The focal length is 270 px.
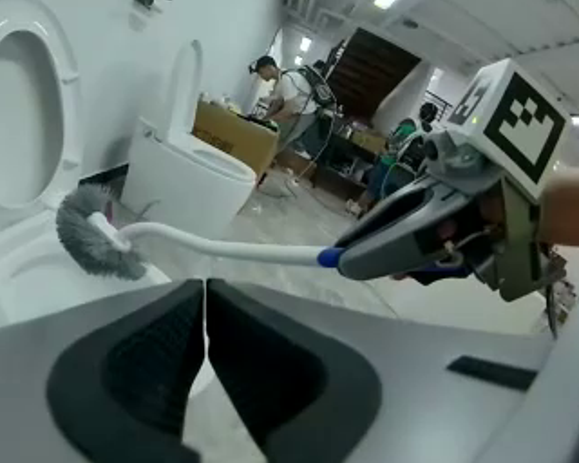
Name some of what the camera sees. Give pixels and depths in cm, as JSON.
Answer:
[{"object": "brush", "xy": [94, 234], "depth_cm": 20.4}]

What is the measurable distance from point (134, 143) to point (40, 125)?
0.858 metres

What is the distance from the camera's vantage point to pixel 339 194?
4.301 meters

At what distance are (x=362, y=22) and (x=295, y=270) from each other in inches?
164.15

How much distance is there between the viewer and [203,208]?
1.324 meters

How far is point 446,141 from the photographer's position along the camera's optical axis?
0.209 m

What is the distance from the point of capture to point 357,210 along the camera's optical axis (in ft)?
12.809

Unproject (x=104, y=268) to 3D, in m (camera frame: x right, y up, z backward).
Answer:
(-0.150, -0.040, -0.199)

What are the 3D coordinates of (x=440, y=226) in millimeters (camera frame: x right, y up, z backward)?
(103, -1, -191)

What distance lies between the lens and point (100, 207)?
0.229 metres

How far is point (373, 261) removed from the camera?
0.212 metres

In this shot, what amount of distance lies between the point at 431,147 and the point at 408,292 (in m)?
2.421

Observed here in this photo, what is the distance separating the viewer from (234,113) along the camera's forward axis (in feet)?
5.799

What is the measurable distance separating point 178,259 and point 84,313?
1280 mm

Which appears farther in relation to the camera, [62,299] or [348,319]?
[62,299]

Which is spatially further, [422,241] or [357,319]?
[422,241]

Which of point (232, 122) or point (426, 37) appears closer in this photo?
point (232, 122)

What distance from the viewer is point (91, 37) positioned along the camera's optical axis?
632 millimetres
